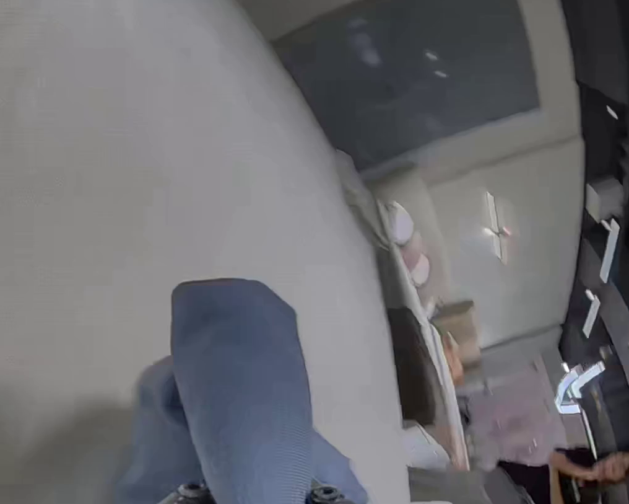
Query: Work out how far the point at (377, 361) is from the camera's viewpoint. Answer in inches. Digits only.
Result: 36.0
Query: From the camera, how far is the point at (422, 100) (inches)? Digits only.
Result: 111.6
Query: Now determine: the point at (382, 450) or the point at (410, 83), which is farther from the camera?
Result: point at (410, 83)
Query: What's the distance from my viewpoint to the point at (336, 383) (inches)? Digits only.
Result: 22.3
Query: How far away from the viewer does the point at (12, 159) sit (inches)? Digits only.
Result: 7.0
